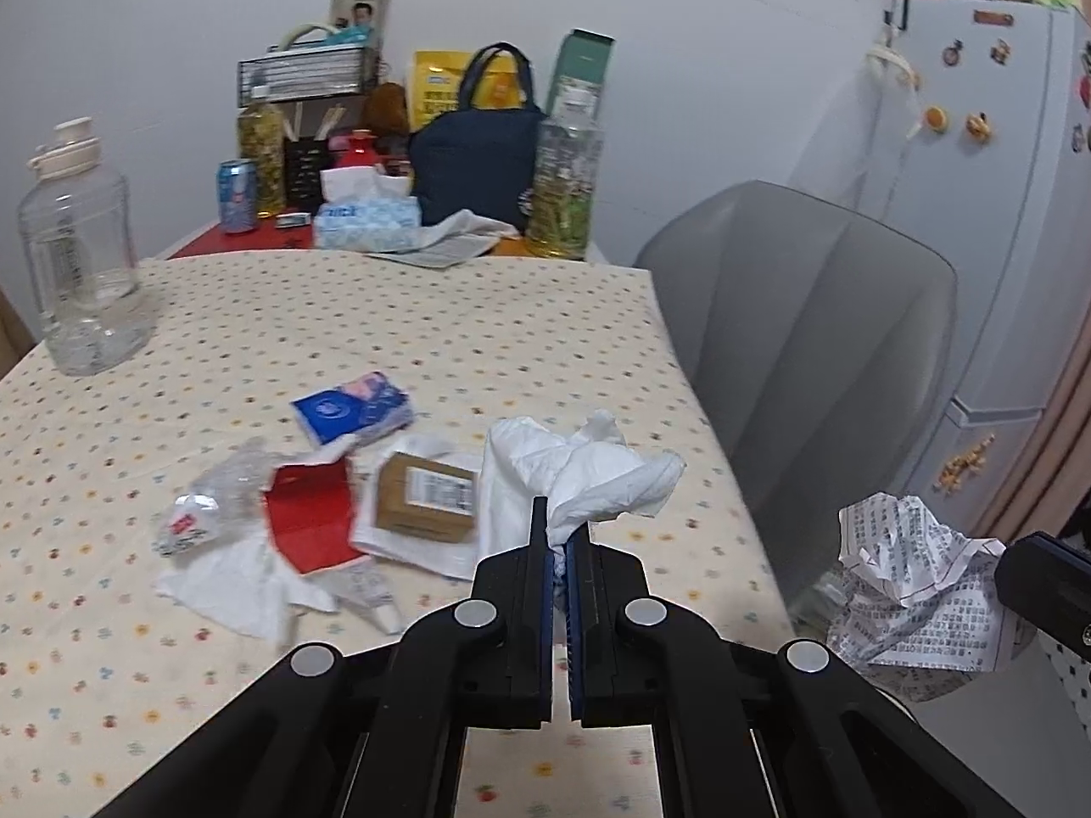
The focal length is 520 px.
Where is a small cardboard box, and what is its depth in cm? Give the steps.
Location: (423, 496)
Endpoints: (418, 536), (434, 462)
Apparent size = √((434 − 418)² + (536 − 462)²) = 76 px
Physical size ≈ 3.7 cm
Distance = focal length × physical size ÷ apparent size = 520 × 3.7 ÷ 76 = 25.3 cm
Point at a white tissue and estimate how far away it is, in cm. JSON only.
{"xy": [588, 473], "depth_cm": 12.0}
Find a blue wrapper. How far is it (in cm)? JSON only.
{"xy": [366, 408], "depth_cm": 33.7}
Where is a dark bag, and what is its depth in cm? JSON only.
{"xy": [475, 155], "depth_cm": 69.2}
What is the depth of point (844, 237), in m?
0.611
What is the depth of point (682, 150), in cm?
104.4
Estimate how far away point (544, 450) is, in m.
0.135
